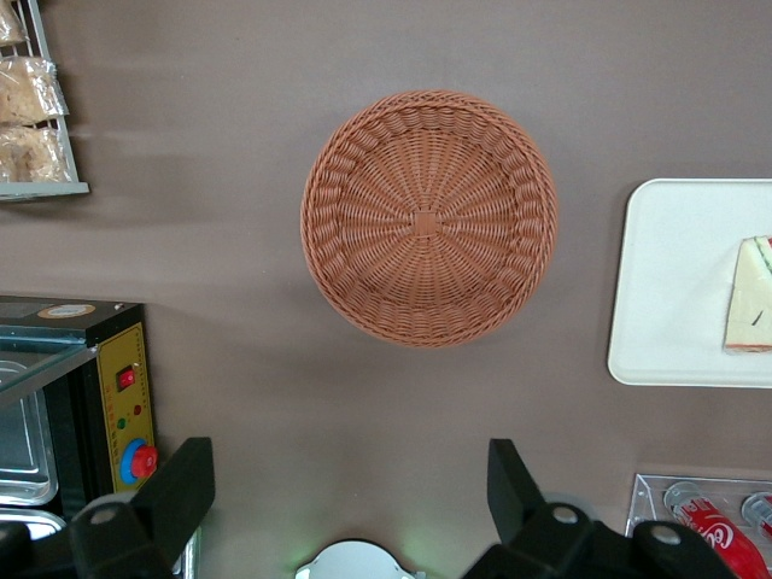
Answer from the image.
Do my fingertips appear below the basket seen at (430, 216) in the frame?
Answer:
yes
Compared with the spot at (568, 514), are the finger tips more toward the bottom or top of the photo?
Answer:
top
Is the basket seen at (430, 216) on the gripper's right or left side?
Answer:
right
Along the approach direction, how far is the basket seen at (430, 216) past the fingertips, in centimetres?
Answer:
43.0
